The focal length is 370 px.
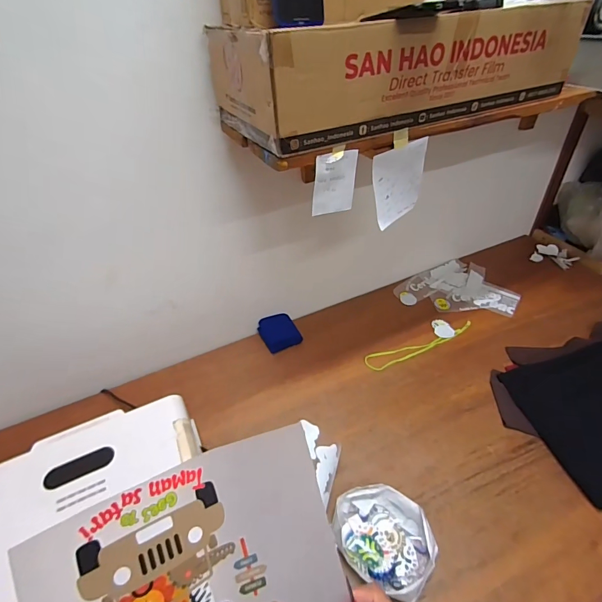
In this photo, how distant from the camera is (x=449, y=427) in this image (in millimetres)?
922

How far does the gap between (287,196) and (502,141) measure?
2.716 ft

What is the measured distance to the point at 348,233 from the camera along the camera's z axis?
122.0cm

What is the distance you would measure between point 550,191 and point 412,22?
49.42 inches

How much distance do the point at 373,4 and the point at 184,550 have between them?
76.3 cm

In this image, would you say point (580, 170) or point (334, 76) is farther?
point (580, 170)

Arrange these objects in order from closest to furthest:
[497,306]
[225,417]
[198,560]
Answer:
[198,560]
[225,417]
[497,306]

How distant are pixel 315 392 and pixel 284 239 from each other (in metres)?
0.463

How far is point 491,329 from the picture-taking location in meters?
1.178

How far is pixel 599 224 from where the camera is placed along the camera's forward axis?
49.90 inches

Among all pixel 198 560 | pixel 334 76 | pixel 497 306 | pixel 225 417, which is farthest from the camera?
pixel 497 306

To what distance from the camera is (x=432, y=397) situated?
0.992m

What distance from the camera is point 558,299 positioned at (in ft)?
4.080

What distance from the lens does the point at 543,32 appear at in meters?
0.633

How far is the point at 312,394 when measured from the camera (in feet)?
3.383

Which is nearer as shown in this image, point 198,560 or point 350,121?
point 198,560

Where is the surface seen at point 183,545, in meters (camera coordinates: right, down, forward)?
(-0.088, 0.184, 0.284)

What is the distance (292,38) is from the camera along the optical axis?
46.3 centimetres

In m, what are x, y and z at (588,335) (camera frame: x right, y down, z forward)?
(0.874, 0.103, 1.134)

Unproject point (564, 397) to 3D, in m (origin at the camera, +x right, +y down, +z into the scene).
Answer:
(0.699, 0.256, 0.997)

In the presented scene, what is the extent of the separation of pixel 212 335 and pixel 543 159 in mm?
1359

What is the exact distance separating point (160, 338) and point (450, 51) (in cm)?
96.4

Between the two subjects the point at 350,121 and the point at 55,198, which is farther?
the point at 55,198
